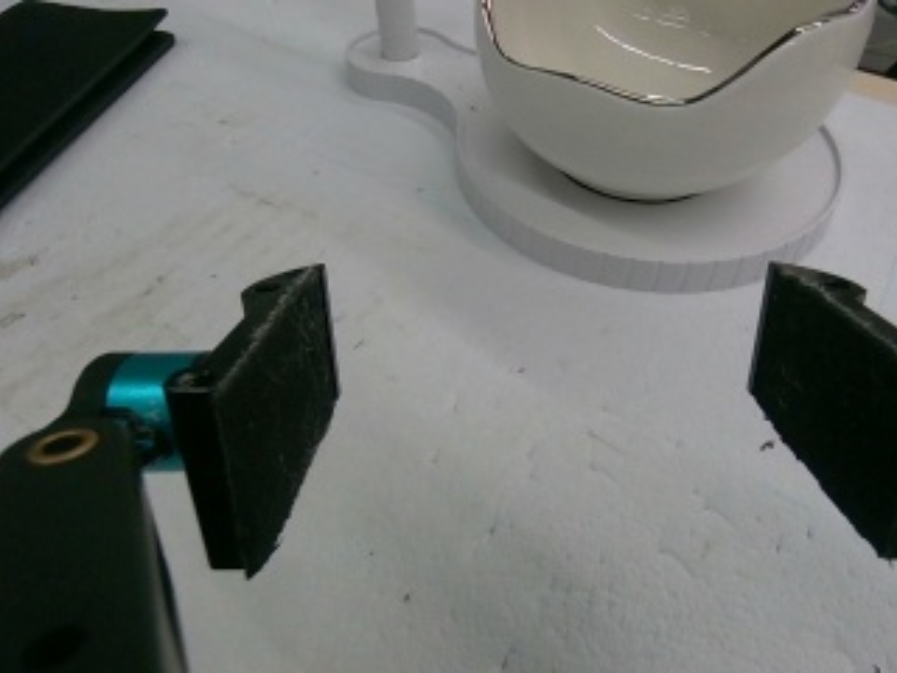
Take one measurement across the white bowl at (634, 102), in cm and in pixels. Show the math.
True span ≈ 11.2 cm
Opposite edges: (494, 99), (836, 99)
Span in the image = 836 - 494 = 342 px
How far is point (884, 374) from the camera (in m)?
0.079
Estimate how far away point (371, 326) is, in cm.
21.5
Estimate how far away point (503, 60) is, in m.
0.201
